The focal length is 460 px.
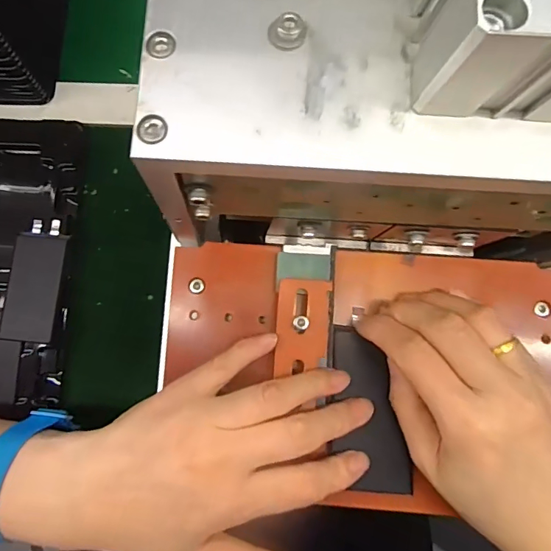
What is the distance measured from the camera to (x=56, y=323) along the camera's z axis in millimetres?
349

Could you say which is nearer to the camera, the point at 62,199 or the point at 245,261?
the point at 245,261

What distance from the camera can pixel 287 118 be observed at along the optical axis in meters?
0.143

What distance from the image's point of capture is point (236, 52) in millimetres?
145

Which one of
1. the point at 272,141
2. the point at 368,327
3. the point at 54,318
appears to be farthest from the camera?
the point at 54,318

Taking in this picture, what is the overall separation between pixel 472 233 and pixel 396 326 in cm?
6.3

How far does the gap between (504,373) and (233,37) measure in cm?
18.8

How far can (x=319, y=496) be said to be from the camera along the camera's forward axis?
0.763ft

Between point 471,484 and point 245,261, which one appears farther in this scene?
point 245,261

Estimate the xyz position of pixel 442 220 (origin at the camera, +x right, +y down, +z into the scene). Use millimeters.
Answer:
(74, -26, 217)

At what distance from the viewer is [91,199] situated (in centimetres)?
37.3

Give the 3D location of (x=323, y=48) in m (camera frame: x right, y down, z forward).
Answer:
(0.015, -0.074, 0.147)

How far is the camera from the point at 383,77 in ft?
0.484

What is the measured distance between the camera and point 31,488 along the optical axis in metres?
0.226

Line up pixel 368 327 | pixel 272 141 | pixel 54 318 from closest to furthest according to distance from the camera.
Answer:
pixel 272 141 < pixel 368 327 < pixel 54 318

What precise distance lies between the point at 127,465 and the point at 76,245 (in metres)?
0.200

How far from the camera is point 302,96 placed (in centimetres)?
14.4

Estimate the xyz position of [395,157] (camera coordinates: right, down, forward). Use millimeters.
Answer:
(37, -38, 148)

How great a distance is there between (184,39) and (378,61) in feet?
0.208

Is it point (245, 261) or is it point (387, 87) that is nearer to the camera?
point (387, 87)

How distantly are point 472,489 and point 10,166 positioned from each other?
0.395 meters

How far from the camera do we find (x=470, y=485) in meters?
0.229

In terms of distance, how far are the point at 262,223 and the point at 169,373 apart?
0.101 meters
